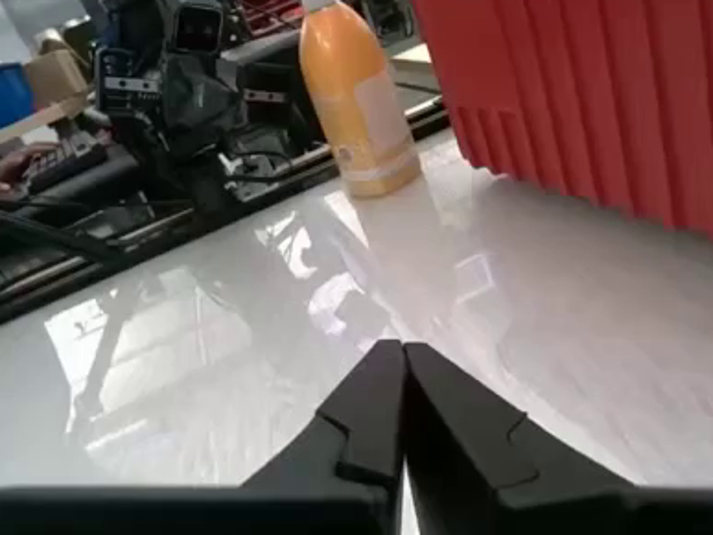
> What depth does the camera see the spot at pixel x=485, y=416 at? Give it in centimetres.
7 cm
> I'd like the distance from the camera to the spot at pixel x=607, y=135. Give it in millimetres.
386 mm
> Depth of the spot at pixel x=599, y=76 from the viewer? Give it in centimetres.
36 cm
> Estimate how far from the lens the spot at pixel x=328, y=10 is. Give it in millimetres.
566 mm
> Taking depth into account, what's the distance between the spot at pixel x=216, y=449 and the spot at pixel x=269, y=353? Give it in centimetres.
9 cm
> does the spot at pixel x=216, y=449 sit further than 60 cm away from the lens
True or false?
false
